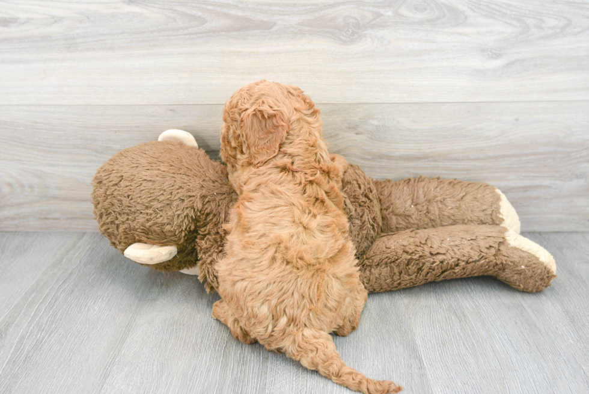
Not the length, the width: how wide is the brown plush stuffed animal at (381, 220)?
roughly 0.160m
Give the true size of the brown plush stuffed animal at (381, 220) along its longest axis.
roughly 0.540m
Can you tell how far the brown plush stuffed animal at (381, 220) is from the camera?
roughly 0.666m
